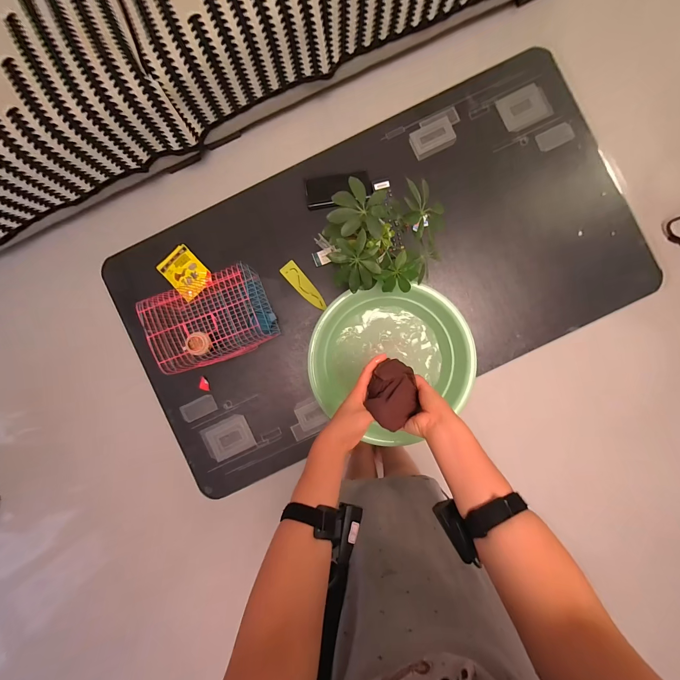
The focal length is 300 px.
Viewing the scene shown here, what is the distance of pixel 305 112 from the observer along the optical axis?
120.0 cm

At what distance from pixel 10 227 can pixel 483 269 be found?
5.263 ft

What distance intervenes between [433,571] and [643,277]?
2.759ft

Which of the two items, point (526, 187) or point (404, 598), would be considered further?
point (526, 187)

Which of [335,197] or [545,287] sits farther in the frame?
[545,287]

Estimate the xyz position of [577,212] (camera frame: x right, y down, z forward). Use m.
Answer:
(0.591, -0.316, 0.745)

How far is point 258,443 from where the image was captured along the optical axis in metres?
0.764

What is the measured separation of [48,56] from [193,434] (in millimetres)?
1118

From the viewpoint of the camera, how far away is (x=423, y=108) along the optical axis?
0.775 meters

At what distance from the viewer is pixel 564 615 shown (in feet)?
0.890

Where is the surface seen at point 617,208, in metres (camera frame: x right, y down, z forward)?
(0.683, -0.322, 0.735)

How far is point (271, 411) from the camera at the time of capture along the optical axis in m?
0.773

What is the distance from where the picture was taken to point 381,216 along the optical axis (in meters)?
0.531

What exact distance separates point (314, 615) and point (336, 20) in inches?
54.74

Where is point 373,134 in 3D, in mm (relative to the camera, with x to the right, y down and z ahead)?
(85, -525, 766)

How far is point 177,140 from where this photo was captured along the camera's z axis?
1016 mm

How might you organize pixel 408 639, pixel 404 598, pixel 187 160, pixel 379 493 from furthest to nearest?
pixel 187 160 > pixel 379 493 > pixel 404 598 > pixel 408 639

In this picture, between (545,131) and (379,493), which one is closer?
(379,493)

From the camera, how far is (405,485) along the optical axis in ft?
2.260

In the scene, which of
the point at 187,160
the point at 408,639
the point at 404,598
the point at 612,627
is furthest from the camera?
the point at 187,160

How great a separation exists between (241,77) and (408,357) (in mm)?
1024

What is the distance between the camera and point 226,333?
2.460ft

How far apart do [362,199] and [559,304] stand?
1.899 ft
